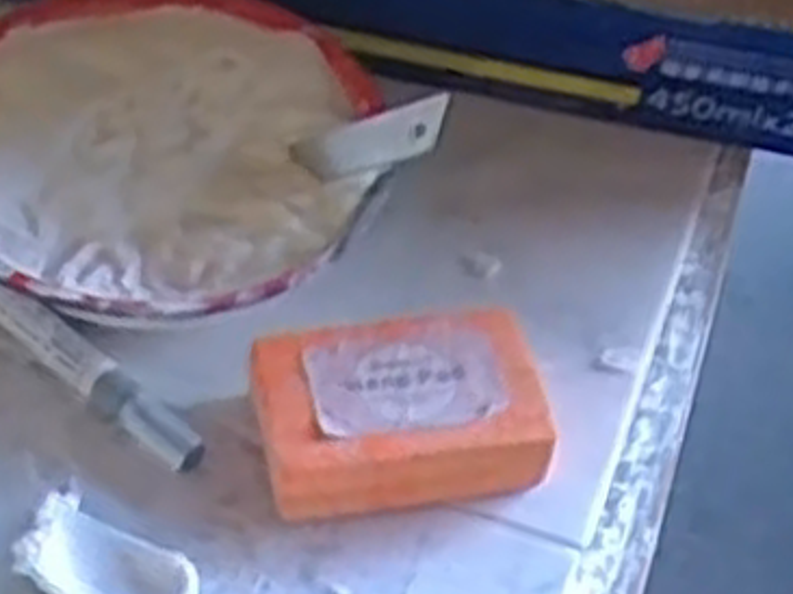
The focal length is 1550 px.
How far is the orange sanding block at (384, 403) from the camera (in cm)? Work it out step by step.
Edge pixels: (257, 431), (547, 397)
Real size: about 9.8 cm
Size in pixels = sqrt((547 - 257)^2 + (431 - 397)^2) = 292 px
Depth = focal length * real size / size in pixels = 1550 * 9.8 / 292 = 52.0 cm
